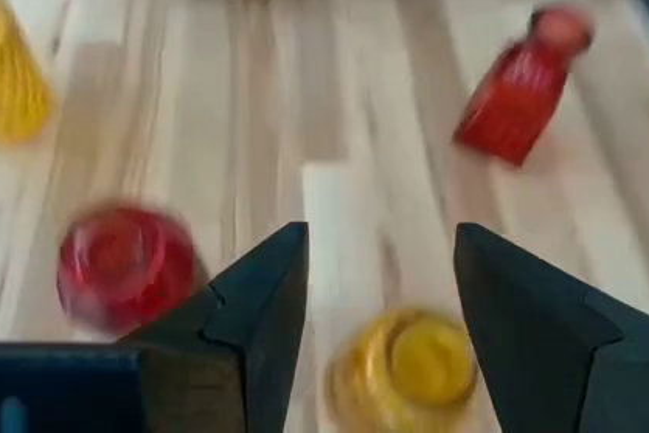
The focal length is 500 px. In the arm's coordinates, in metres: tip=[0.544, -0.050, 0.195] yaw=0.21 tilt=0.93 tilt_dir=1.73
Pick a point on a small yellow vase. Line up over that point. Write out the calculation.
Small yellow vase: at (406, 359)
Going straight down, the gripper lands at: (341, 387)
Offset right in the picture ≈ 0.018 m
Offset up in the picture ≈ -0.005 m (measured parallel to the ground, though from here the point appears above the landing spot)
Picture right, in the arm's axes = (cos(yaw), sin(yaw)) = (cos(0.21), sin(0.21)) = (0.978, 0.208)
Picture up, in the arm's axes = (-sin(yaw), cos(yaw)) = (-0.208, 0.978)
Move = offset right * picture right + offset up * picture up = 0.018 * (0.978, 0.208) + (-0.005) * (-0.208, 0.978) = (0.019, -0.001) m
Target = tip + move = (0.544, -0.050) + (0.019, -0.001) = (0.563, -0.051) m
Length of the move = sqrt(0.019^2 + (-0.001)^2) = 0.019 m
Lined up already (within 0.02 m)? 0.019 < 0.02, so yes
